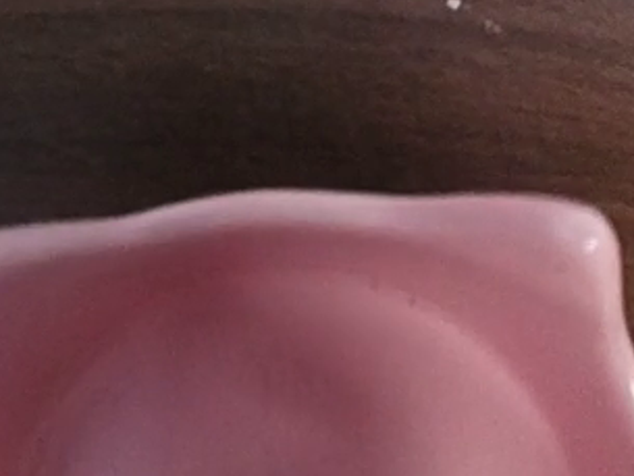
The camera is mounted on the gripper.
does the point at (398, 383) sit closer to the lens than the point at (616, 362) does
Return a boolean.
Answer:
false
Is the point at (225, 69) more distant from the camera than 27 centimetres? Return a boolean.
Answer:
false
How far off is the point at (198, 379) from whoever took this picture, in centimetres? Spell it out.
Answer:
twelve centimetres
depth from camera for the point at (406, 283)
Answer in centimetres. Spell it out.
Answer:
eleven centimetres
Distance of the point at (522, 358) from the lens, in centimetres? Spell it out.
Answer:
eleven centimetres
